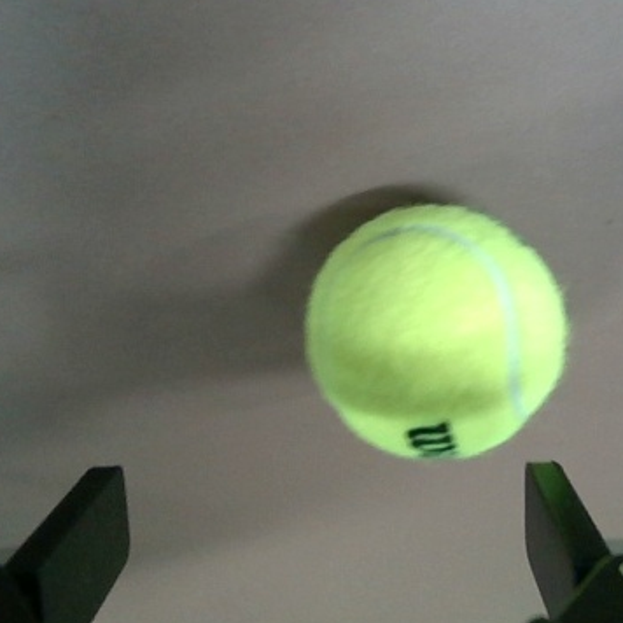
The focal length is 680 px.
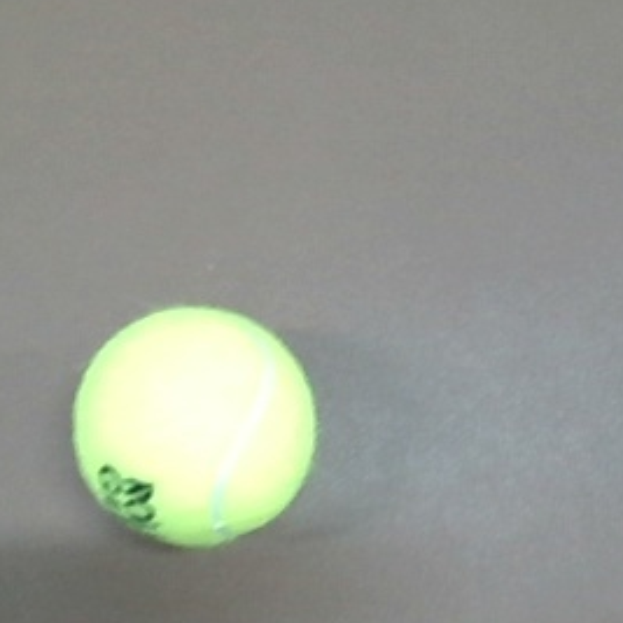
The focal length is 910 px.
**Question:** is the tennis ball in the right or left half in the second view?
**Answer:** left

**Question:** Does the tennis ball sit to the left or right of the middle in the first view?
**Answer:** right

